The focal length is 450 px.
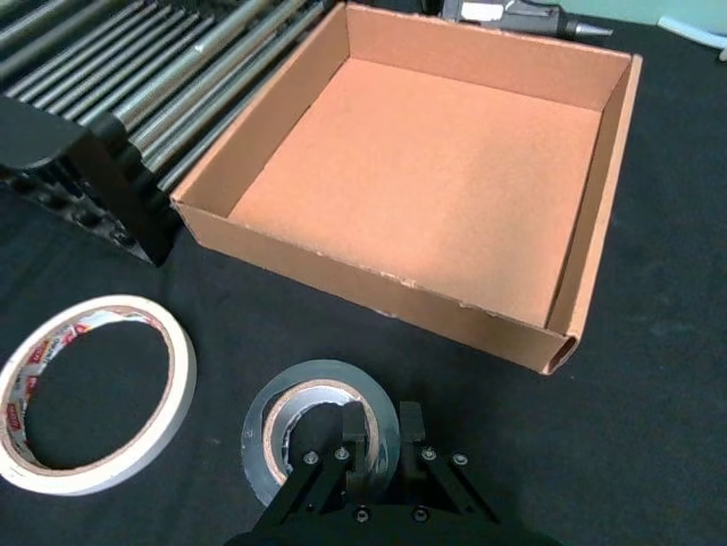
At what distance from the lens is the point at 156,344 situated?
0.739 ft

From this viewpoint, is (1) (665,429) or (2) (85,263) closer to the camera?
(1) (665,429)

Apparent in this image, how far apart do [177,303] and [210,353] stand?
0.038 m

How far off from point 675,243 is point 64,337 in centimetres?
32.3

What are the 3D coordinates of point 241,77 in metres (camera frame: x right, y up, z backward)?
(-0.075, 0.120, -0.265)

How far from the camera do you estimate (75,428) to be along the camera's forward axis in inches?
8.06

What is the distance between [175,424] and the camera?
199 millimetres

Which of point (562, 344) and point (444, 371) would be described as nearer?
point (562, 344)

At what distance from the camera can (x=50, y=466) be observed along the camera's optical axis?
0.643ft

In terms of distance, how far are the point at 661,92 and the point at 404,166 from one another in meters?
0.188

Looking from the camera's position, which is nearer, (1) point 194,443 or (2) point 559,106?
(1) point 194,443

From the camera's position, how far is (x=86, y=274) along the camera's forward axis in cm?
25.3

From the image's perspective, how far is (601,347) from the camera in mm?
209

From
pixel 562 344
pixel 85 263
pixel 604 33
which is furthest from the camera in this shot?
pixel 604 33

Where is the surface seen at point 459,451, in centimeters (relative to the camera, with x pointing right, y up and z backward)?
(3.9, -7.3, -18.9)

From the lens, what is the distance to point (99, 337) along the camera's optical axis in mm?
230

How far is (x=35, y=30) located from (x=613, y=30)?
0.445 meters

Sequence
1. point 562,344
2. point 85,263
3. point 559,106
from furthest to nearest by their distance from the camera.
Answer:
point 559,106
point 85,263
point 562,344

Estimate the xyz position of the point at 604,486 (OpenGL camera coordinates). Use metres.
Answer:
(0.096, -0.083, -0.178)

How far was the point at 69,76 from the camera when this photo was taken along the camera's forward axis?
0.339m

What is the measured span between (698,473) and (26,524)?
275 mm

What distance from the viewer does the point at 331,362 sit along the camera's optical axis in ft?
0.644

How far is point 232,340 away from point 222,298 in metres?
0.027
